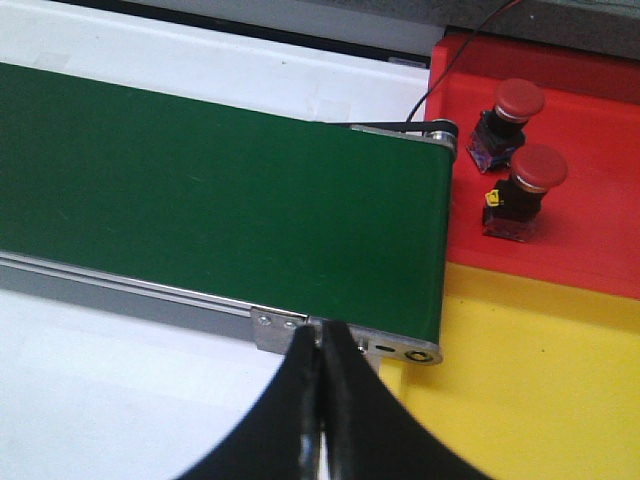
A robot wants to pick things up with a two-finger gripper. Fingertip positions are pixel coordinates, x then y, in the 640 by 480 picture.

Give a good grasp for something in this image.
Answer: [[486, 169], [562, 209]]

